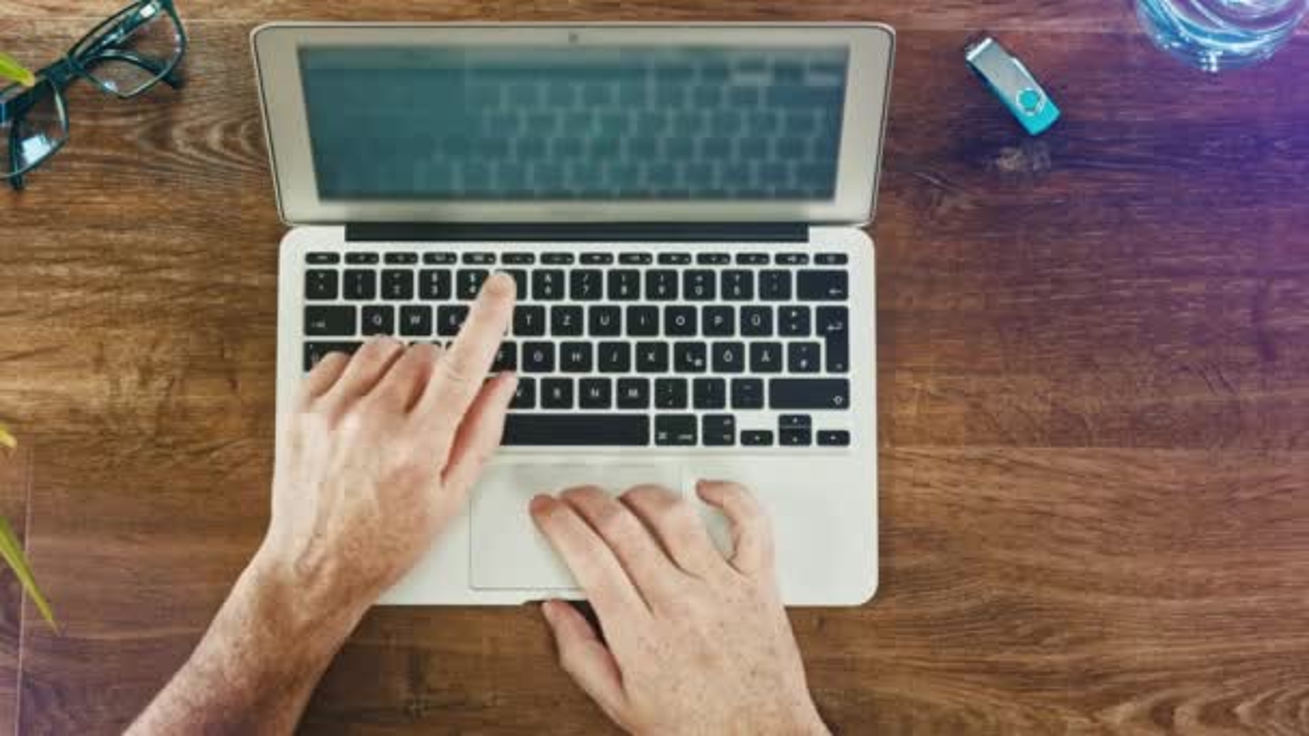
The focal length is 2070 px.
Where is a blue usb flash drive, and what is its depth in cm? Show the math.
Location: (1012, 85)
Edges: (974, 44), (1049, 125)
Size in pixels = sqrt((1049 - 974)**2 + (125 - 44)**2) = 110 px
Physical size ~ 5.6 cm
Depth = focal length * physical size / size in pixels = 2070 * 5.6 / 110 = 105.4 cm
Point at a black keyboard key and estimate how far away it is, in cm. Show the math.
Location: (578, 429)
Edges: (504, 429), (649, 431)
Size in pixels = sqrt((649 - 504)**2 + (431 - 429)**2) = 145 px
Physical size ~ 7.1 cm
Depth = focal length * physical size / size in pixels = 2070 * 7.1 / 145 = 101.4 cm
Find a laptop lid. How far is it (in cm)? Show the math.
Location: (575, 123)
Edges: (265, 119), (881, 123)
Size in pixels = sqrt((881 - 265)**2 + (123 - 119)**2) = 616 px
Physical size ~ 30.1 cm
Depth = focal length * physical size / size in pixels = 2070 * 30.1 / 616 = 101.1 cm
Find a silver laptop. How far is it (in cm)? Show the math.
Location: (606, 261)
Edges: (257, 63), (873, 416)
Size in pixels = sqrt((873 - 257)**2 + (416 - 63)**2) = 710 px
Physical size ~ 35.1 cm
Depth = focal length * physical size / size in pixels = 2070 * 35.1 / 710 = 102.3 cm
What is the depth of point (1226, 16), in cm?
105.5
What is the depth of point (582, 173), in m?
1.029
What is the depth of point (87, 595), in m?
1.037
